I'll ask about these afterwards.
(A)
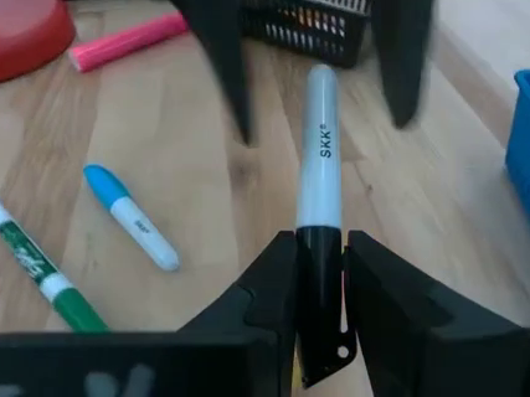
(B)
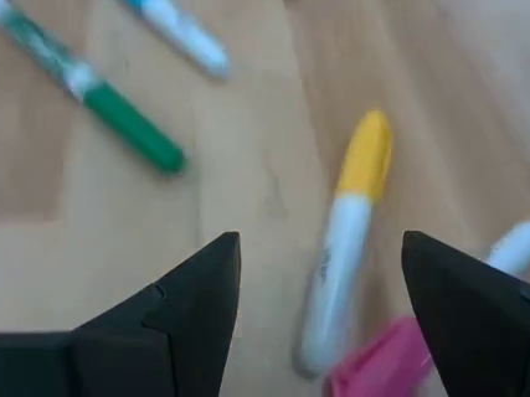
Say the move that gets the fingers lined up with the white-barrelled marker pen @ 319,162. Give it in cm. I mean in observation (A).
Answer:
0.1 centimeters left and 2.1 centimeters up
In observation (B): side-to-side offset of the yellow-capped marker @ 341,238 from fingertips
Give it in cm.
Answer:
0.7 centimeters right
